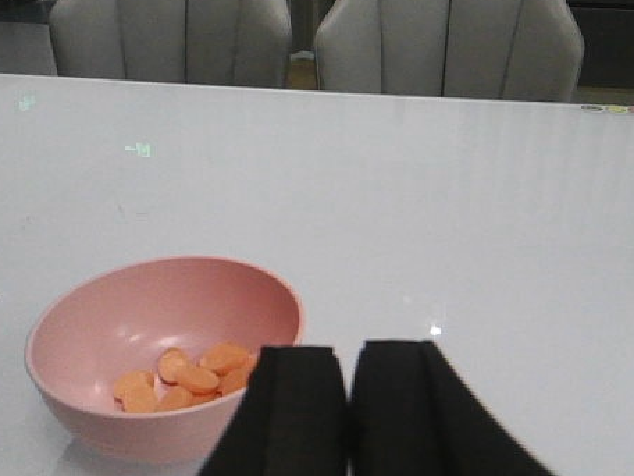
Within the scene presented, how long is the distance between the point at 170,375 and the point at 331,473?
323 mm

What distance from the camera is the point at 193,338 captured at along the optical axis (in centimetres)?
41.7

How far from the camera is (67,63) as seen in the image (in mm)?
1368

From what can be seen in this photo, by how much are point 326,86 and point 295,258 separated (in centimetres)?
80.7

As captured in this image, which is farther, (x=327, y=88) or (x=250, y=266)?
(x=327, y=88)

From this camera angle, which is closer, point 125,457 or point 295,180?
point 125,457

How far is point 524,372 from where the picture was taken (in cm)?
41.5

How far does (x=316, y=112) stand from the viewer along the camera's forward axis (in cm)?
85.0

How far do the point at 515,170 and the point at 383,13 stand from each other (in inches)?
28.33

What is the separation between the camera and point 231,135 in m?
0.77

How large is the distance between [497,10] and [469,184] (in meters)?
0.75

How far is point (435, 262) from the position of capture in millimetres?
527

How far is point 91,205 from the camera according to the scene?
2.004ft

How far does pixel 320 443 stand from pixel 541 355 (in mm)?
370

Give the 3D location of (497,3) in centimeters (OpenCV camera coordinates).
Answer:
(34.0, -44.3, 127.5)

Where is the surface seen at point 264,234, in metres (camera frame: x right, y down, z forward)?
(-0.043, -0.003, 0.567)

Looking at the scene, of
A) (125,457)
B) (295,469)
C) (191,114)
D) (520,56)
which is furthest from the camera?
(520,56)

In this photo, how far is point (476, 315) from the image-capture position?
1.528 feet

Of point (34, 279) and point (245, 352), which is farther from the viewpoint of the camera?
point (34, 279)

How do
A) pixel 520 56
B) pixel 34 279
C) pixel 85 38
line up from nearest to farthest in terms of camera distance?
pixel 34 279
pixel 520 56
pixel 85 38

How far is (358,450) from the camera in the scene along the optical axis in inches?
3.62

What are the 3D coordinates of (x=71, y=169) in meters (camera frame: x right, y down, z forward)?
(-0.243, -0.068, 0.684)

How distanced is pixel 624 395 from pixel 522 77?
0.97 meters
